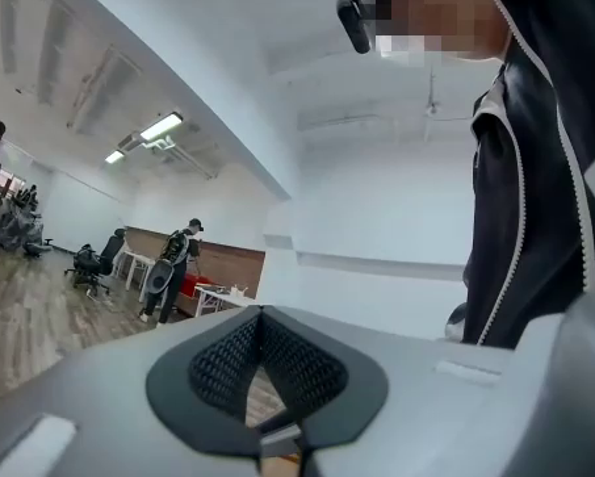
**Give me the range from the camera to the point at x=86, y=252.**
2.36 m.

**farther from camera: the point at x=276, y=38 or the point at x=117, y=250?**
The point at x=117, y=250.

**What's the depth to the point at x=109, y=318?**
1.76 m.

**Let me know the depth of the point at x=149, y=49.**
0.64 m.

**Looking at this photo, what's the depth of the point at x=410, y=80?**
1.77 m.

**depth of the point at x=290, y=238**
2.48 m.

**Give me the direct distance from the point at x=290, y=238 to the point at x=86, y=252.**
3.70 m.

